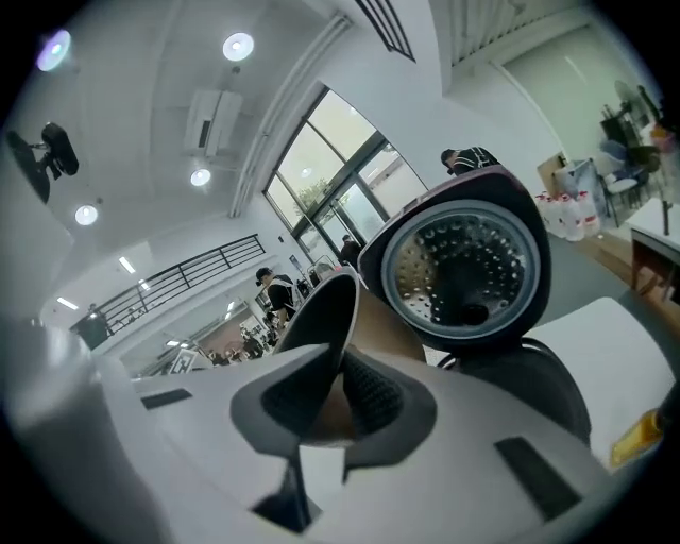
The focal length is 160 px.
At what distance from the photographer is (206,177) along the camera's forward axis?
3004 mm

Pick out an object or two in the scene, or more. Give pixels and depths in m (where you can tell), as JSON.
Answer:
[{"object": "lid", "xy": [462, 256], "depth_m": 0.185}, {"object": "pot", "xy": [324, 313]}]

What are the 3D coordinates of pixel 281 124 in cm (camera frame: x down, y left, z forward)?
(-336.4, 137.8, 284.4)

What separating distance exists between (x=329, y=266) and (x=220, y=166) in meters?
4.050

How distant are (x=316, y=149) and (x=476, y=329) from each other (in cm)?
420.0

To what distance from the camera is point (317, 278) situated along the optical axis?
406.3 centimetres

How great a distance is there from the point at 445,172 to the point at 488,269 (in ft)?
9.295

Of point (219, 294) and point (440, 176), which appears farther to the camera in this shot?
point (219, 294)

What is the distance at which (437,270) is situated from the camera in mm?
216

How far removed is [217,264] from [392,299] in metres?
5.265

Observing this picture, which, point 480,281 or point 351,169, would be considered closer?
point 480,281

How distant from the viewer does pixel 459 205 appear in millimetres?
149

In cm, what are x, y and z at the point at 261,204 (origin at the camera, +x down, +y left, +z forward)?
(-202.6, 244.7, 451.4)

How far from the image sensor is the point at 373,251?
0.236 metres

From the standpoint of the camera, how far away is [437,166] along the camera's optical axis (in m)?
2.070

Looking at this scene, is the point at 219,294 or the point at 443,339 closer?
the point at 443,339

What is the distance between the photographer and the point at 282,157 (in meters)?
3.715

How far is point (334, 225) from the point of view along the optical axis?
387.8 cm
